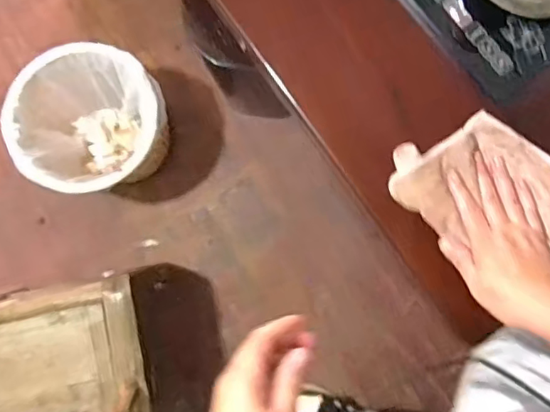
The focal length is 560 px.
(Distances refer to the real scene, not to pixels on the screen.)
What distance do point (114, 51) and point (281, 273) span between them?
555 mm

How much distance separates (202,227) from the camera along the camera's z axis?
1.22 metres

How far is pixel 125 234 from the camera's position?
47.46 inches

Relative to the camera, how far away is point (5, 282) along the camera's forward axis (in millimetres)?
1231

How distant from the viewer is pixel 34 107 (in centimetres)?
105.2

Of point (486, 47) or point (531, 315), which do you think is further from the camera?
point (486, 47)

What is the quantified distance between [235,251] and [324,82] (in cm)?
69.0

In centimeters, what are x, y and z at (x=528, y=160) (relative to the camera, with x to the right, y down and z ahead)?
(25.1, -4.6, 53.1)

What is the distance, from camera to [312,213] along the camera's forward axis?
47.26 inches

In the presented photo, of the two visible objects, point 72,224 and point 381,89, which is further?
point 72,224

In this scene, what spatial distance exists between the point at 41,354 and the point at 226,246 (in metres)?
0.41

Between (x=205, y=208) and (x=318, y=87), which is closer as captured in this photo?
(x=318, y=87)

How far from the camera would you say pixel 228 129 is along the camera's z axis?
3.940 feet

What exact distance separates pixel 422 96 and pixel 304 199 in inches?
26.22

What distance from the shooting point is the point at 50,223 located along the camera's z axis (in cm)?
121.0

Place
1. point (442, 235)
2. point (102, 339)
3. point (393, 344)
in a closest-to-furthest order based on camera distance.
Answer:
point (442, 235)
point (102, 339)
point (393, 344)

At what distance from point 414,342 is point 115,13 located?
98.4 centimetres

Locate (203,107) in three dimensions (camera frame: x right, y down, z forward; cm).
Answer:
(-14.9, -21.4, 119.2)

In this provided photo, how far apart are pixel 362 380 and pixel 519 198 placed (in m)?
0.74

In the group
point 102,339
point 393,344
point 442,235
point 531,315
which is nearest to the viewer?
point 531,315

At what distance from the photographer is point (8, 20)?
4.002 ft

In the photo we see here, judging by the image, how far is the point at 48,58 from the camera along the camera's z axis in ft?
3.33

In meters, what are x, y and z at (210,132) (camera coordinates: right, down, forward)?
(-0.134, -0.162, 1.202)
